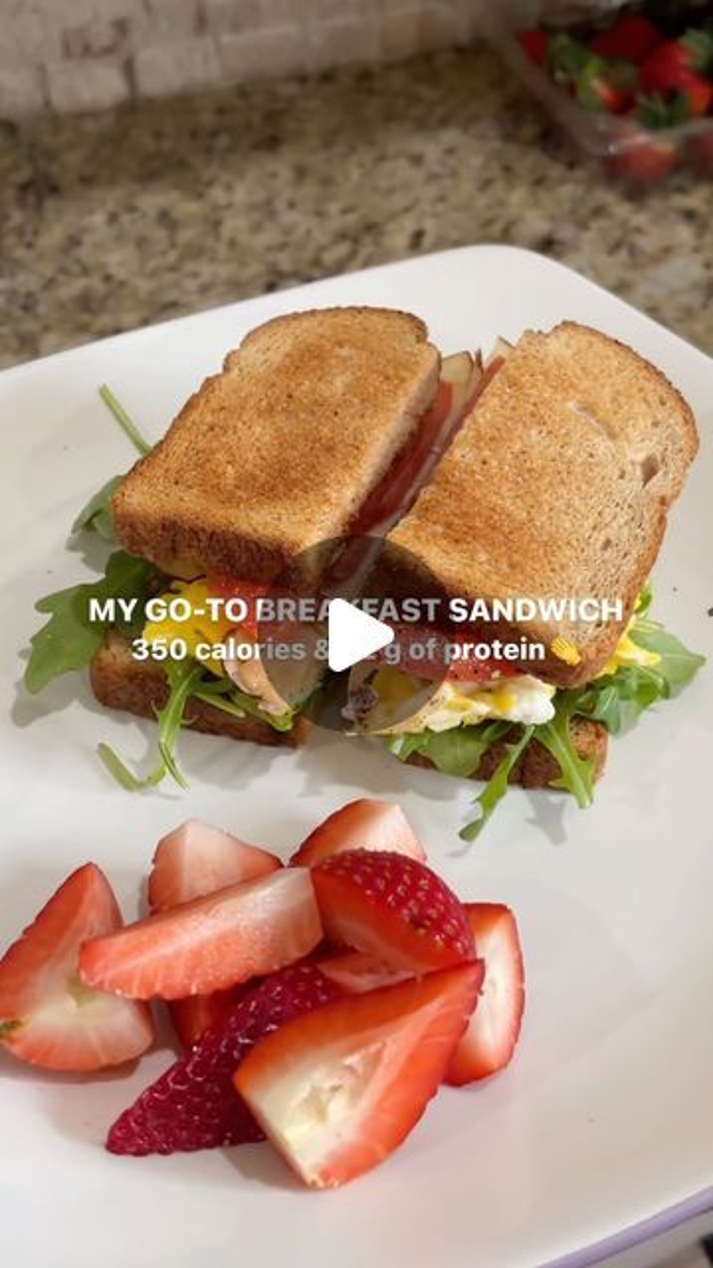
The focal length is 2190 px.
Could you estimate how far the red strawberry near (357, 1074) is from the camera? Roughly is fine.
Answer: It's about 403mm away.
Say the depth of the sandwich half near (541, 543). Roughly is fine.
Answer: Around 484mm.
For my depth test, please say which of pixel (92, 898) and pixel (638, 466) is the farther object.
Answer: Probably pixel (638, 466).
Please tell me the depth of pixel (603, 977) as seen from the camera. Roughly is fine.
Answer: Its depth is about 447mm.
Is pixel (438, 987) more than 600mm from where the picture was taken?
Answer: no
